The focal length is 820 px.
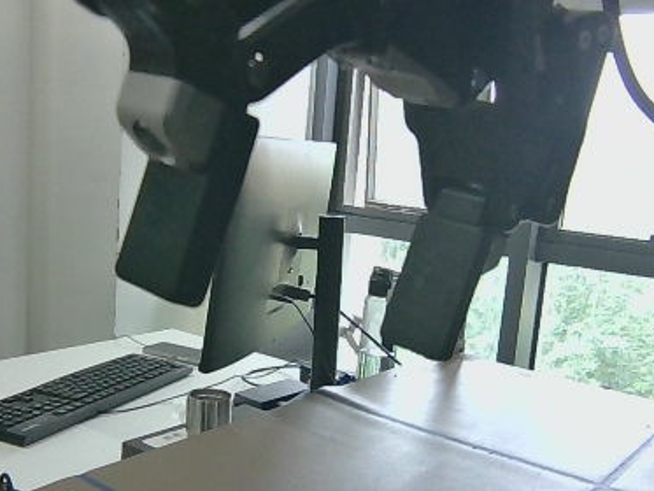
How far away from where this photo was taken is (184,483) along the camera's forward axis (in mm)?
807

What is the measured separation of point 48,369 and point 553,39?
1.341 metres

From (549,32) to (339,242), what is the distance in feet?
3.225

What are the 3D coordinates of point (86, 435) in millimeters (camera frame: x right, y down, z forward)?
(-350, 277, 1163)

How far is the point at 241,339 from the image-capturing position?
1.151 metres

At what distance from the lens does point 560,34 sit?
304 millimetres

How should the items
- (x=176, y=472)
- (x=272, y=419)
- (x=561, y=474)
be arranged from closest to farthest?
(x=176, y=472) < (x=561, y=474) < (x=272, y=419)

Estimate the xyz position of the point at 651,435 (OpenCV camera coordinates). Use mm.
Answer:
(432, 254, 1087)

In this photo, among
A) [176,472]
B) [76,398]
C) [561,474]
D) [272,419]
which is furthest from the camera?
[76,398]

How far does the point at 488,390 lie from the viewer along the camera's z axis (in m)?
1.230

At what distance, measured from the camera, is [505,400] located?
118.6 centimetres

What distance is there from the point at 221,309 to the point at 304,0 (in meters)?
0.851

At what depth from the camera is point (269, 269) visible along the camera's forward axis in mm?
1212

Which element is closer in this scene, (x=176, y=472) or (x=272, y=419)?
(x=176, y=472)

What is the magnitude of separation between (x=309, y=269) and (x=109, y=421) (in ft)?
1.346

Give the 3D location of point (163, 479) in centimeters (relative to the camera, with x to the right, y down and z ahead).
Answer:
(-16.6, 23.8, 81.2)

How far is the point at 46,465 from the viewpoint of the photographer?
1.047m

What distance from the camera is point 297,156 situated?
1.267 m

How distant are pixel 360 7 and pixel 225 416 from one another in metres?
0.837

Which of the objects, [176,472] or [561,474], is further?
[561,474]

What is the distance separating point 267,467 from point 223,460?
49 mm

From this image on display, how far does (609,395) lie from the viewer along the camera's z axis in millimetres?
1264
